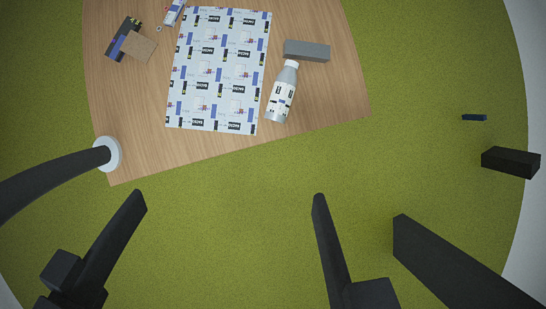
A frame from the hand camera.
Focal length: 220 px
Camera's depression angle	79°
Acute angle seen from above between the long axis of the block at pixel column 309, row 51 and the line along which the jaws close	3°
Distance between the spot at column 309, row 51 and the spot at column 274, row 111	15.6 cm
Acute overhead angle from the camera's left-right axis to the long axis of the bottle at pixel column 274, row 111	73°
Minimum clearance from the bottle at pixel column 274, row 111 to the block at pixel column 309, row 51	1.1 cm
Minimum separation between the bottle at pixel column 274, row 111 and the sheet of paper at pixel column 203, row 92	1.8 cm
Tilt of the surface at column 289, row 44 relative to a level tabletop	1°
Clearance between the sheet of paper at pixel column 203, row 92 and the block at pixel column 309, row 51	3.5 cm
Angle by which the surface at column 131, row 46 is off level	15°
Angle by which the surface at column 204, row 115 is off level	0°
